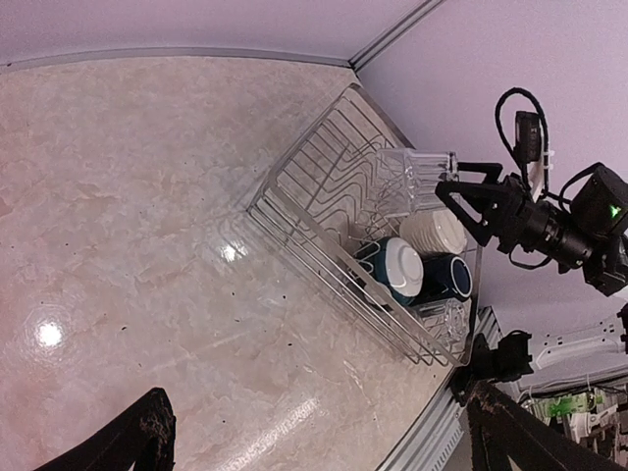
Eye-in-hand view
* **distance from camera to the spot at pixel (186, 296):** 36 centimetres
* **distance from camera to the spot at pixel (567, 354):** 49 centimetres
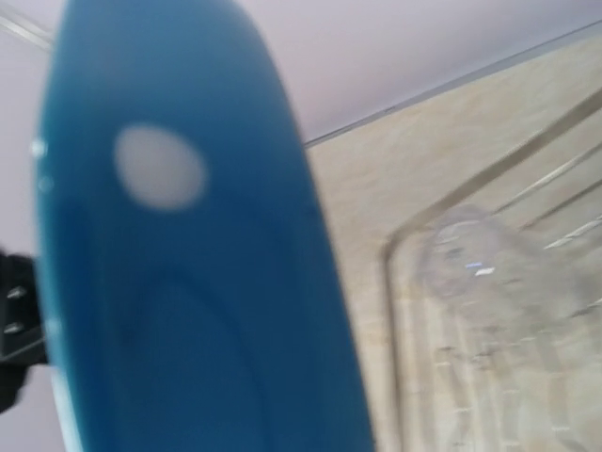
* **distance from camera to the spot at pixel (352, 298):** 56 centimetres
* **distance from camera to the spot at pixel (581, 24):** 45 centimetres
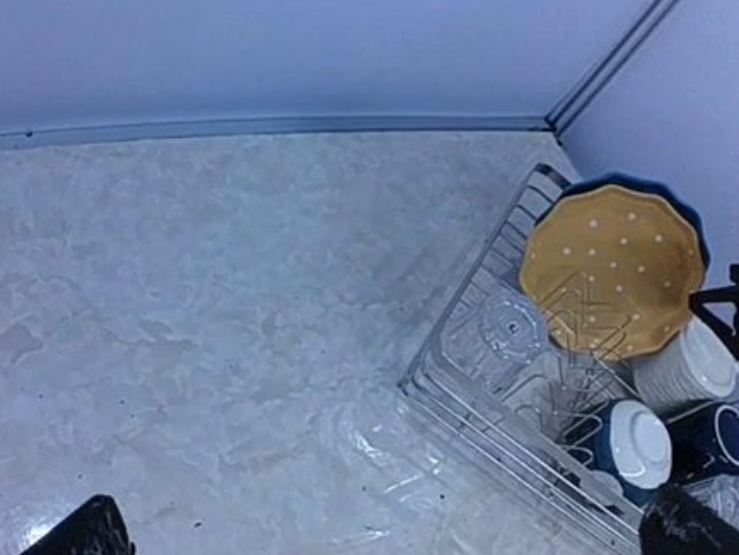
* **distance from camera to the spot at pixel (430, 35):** 66 centimetres
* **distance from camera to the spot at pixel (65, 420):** 39 centimetres
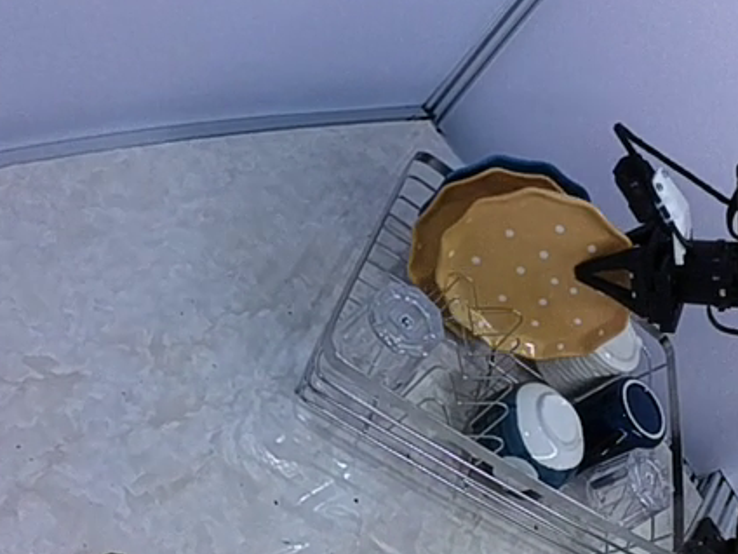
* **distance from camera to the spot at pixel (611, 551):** 59 centimetres
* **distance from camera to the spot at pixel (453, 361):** 65 centimetres
